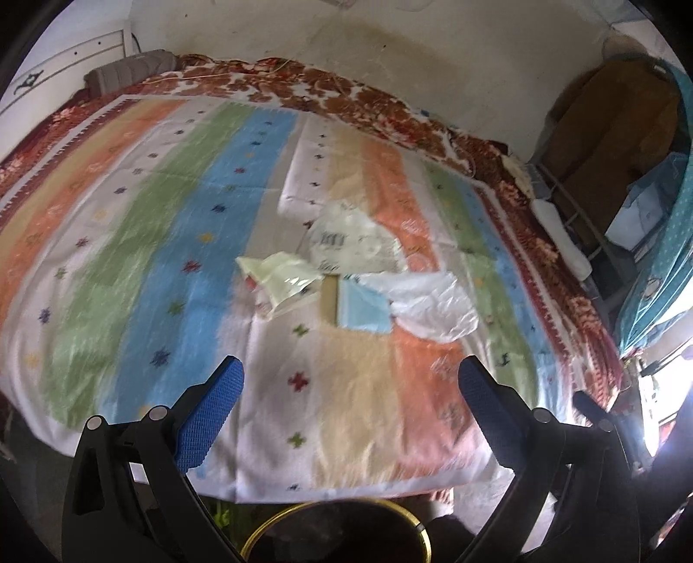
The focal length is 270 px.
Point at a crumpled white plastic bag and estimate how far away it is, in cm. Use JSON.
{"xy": [433, 303], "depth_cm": 28.2}
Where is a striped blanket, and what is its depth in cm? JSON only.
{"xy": [130, 243], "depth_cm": 25.6}
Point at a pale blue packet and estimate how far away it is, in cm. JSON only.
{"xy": [362, 310], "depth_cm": 32.3}
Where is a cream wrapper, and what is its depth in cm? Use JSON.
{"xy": [282, 282], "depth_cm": 25.5}
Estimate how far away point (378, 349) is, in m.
0.31
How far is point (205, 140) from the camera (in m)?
0.43
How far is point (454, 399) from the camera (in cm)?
30.4
